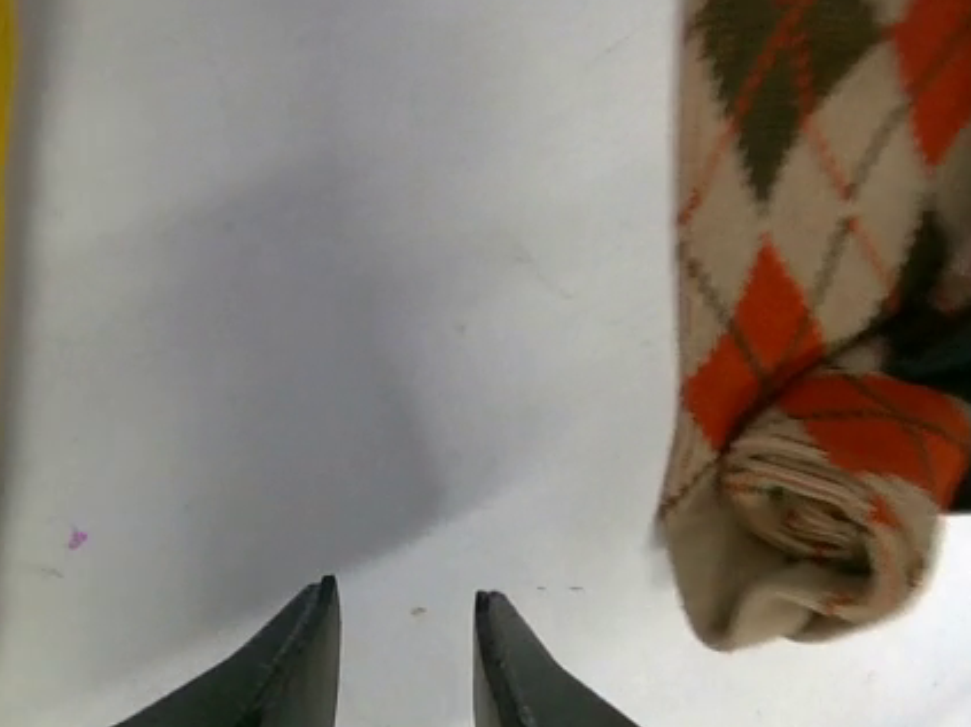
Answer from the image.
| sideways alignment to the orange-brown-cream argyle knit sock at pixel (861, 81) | Right by 8.5 cm. |
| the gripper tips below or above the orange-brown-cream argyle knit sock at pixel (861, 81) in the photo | Below. |
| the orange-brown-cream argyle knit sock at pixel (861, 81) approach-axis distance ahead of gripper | 8.9 cm. |
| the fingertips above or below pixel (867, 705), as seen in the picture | Above. |
